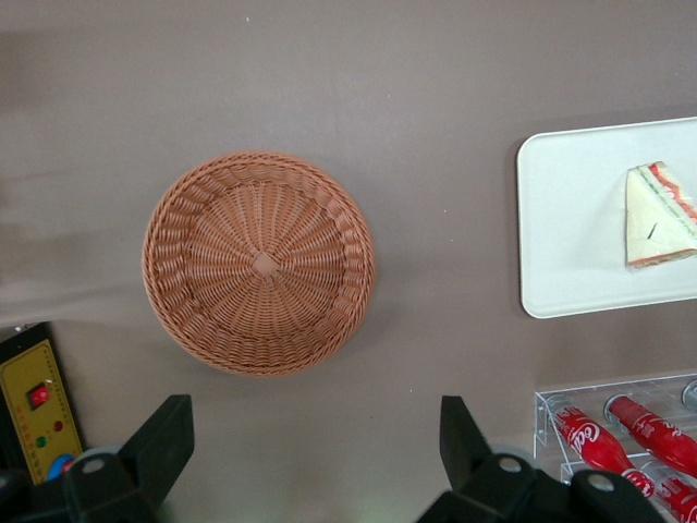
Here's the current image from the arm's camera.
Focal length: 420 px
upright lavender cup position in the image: not found
front-most of the spot at pixel (x=392, y=145), the spot at pixel (x=582, y=483): the spot at pixel (x=582, y=483)
sandwich position in the image: (x=656, y=216)
line length the spot at pixel (x=484, y=429) to the spot at pixel (x=391, y=330): 22.6 centimetres
